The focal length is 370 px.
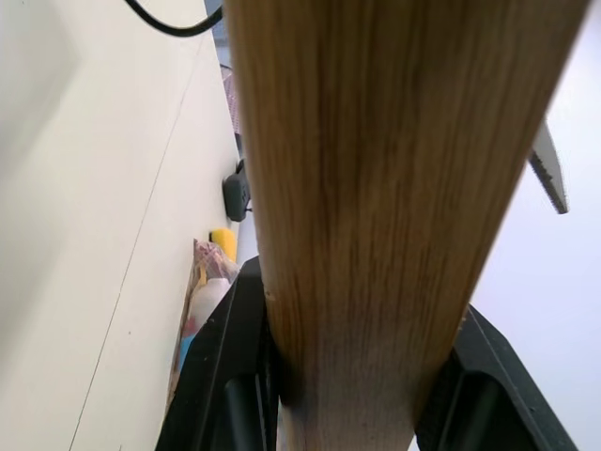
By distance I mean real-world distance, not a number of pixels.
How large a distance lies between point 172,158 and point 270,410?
0.39m

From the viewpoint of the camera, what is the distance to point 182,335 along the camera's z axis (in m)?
0.42

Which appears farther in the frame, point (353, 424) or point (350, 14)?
point (353, 424)

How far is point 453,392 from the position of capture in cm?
6.0

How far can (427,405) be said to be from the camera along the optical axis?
0.220 feet

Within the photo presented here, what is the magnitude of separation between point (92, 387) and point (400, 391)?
10.51 inches

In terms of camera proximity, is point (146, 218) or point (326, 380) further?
point (146, 218)

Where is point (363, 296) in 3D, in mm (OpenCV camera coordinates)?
(10, 10, 52)

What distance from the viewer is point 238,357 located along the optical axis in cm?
5.9

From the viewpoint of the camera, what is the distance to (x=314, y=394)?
0.07 metres

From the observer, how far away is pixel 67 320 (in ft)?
0.76

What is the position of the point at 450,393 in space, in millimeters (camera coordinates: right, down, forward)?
(25, 28, 61)

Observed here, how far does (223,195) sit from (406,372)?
0.64 metres

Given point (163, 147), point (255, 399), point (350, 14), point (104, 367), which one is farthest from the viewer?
point (163, 147)

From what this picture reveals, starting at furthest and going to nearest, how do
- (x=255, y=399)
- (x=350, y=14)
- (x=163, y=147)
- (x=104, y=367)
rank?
1. (x=163, y=147)
2. (x=104, y=367)
3. (x=255, y=399)
4. (x=350, y=14)

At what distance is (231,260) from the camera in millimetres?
521

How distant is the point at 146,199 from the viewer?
1.152 feet

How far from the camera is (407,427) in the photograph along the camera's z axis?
0.235 feet

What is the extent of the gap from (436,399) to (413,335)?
0.02m

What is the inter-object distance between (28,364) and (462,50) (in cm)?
24.8

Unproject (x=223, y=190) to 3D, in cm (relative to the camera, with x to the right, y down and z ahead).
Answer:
(-13.1, -6.3, 66.9)

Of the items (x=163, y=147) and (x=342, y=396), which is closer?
(x=342, y=396)
